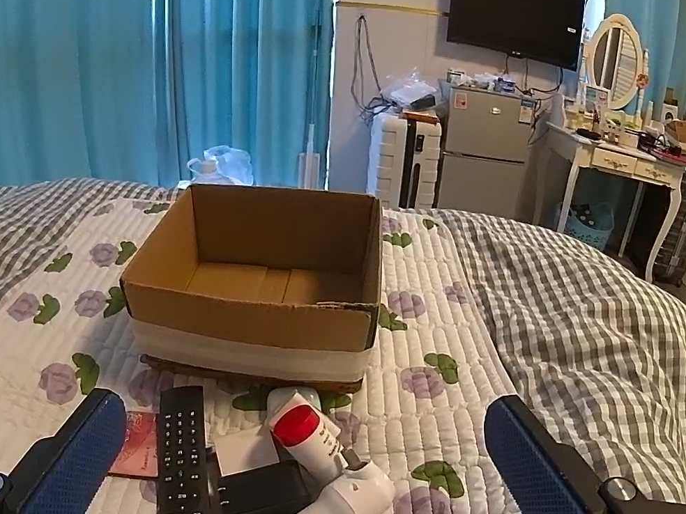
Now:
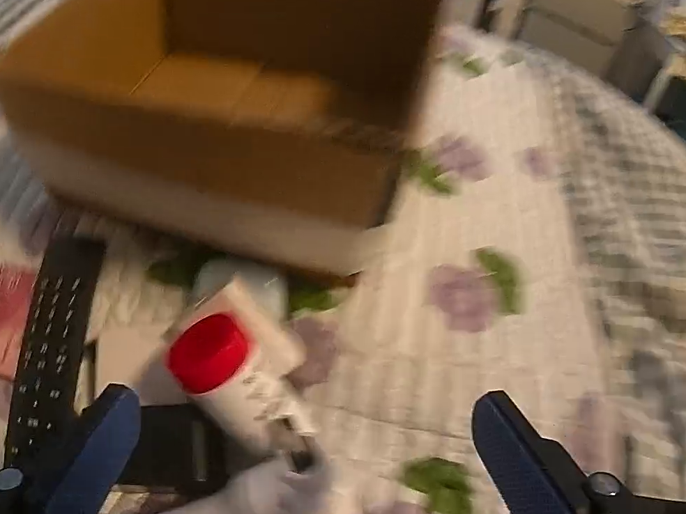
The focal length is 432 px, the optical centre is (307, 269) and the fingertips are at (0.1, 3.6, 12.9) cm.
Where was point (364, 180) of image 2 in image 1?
[357, 324]
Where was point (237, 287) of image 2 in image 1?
[299, 395]
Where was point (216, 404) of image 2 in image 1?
[304, 451]
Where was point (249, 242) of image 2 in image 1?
[298, 372]
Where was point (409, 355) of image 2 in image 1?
[401, 416]
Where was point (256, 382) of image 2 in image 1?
[325, 434]
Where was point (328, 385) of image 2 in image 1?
[358, 443]
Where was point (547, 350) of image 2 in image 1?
[481, 395]
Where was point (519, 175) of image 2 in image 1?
[446, 303]
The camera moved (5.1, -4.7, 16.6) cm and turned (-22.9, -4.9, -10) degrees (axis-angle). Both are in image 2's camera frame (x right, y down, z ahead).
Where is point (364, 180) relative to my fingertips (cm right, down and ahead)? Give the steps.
Match in image 1: (357, 324)
Lens distortion: small
With the camera's turn undone = (357, 324) rotated by (22.9, 4.9, 10) degrees = (402, 160)
Disparity in x = 402 - 364 = 38 px
Pixels from centre = 402 - 307 = 95 px
Depth = (focal length × move right - pixels from centre × move ahead) / disparity = (432 × 5.1 - 95 × 16.6) / 38 = (2203.2 - 1577) / 38 = 626.2 / 38 = 16.5 cm
Right of the camera = (x - centre x) × depth / focal length = (364 - 307) × 16.5 / 432 = 2.2 cm
Down from the camera = (y - centre y) × depth / focal length = (180 - 269) × 16.5 / 432 = -3.4 cm
From the fingertips = (right, down, depth) - fingertips = (2.2, -3.4, 16.5) - (0.1, 3.6, 12.9) = (2.1, -7.0, 3.6) cm
Between the fingers? no
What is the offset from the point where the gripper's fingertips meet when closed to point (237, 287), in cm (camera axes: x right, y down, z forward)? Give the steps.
Match in image 1: (299, 395)
Lens distortion: small
With the camera's turn undone = (299, 395) rotated by (22.9, 4.9, 10) degrees = (330, 220)
Disparity in x = 330 - 237 = 93 px
Pixels from centre = 330 - 307 = 23 px
Depth = (focal length × move right - pixels from centre × move ahead) / disparity = (432 × 5.1 - 23 × 16.6) / 93 = (2203.2 - 381.8) / 93 = 1821.4 / 93 = 19.6 cm
Right of the camera = (x - centre x) × depth / focal length = (237 - 307) × 19.6 / 432 = -3.2 cm
Down from the camera = (y - centre y) × depth / focal length = (287 - 269) × 19.6 / 432 = 0.8 cm
From the fingertips = (right, down, depth) - fingertips = (-3.2, 0.8, 19.6) - (0.1, 3.6, 12.9) = (-3.3, -2.8, 6.7) cm
Between the fingers? no
